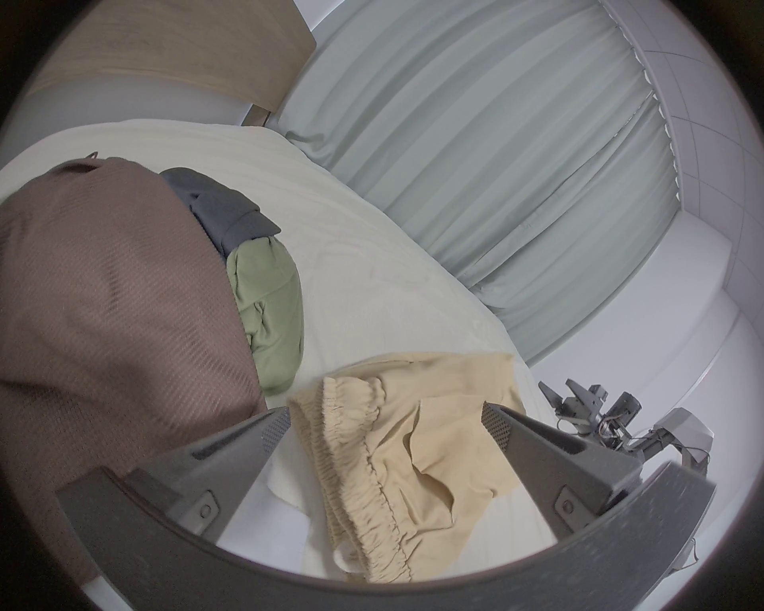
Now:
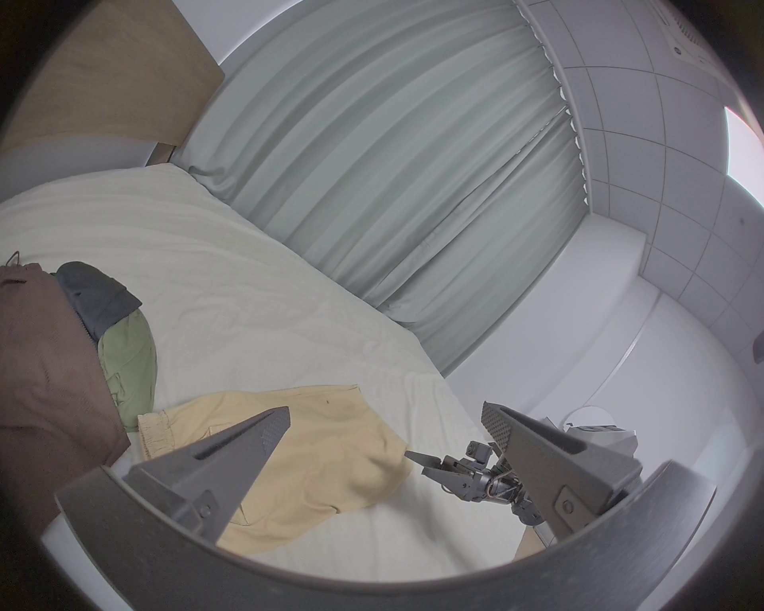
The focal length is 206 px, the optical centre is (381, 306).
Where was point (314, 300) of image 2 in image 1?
[424, 269]
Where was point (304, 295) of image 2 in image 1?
[416, 263]
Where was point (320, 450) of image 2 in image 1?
[479, 423]
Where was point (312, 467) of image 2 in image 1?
[477, 442]
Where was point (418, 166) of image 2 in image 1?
[522, 140]
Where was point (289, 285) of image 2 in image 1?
[401, 251]
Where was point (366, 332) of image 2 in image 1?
[469, 310]
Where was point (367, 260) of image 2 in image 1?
[466, 237]
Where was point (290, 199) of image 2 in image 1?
[393, 168]
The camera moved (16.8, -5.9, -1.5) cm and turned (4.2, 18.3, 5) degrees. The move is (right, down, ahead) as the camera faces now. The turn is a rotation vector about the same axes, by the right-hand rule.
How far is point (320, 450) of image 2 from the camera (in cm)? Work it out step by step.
Match in image 1: (479, 423)
Lens distortion: too large to triangulate
Depth: about 28.8 cm
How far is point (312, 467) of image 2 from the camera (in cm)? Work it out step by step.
Match in image 1: (477, 442)
Lens distortion: too large to triangulate
Depth: about 25.1 cm
